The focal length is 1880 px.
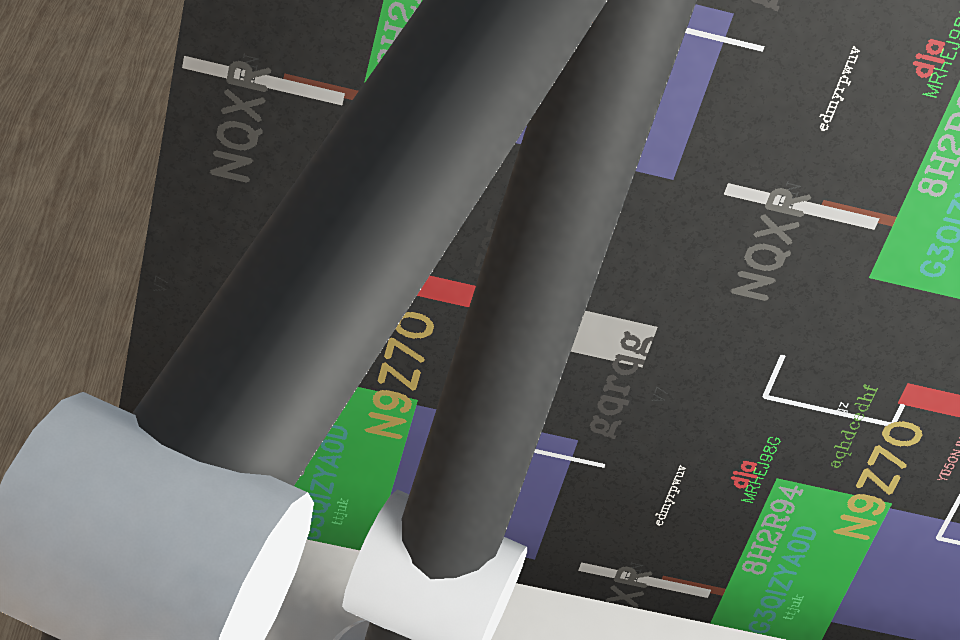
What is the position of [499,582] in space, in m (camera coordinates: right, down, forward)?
(0.010, 0.137, 0.982)

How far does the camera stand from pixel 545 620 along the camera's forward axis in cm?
117.2

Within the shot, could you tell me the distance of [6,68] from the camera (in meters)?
3.07

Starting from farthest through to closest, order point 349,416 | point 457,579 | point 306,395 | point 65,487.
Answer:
point 349,416 → point 457,579 → point 306,395 → point 65,487

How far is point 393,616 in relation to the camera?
3.259 feet

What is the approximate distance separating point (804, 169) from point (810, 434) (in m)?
0.21

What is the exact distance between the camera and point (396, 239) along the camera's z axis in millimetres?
599

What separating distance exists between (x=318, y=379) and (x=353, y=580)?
1.405 feet

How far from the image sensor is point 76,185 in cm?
286.6

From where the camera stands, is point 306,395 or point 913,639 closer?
point 306,395

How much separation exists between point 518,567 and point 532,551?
0.989 ft

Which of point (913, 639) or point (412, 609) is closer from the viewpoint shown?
point (412, 609)

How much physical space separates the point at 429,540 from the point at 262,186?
0.916ft

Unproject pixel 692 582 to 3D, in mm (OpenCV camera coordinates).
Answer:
(150, 185, 1327)

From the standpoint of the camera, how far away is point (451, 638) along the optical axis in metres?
0.99

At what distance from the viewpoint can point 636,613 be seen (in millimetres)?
1195

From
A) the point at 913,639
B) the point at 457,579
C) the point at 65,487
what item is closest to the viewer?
the point at 65,487

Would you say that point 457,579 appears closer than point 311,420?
No

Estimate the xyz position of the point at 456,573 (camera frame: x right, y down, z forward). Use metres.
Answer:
(-0.012, 0.132, 0.980)

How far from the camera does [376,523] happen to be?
99.3 cm

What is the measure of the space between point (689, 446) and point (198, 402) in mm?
724

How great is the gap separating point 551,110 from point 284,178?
33.1 centimetres

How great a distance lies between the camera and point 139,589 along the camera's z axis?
0.54 metres
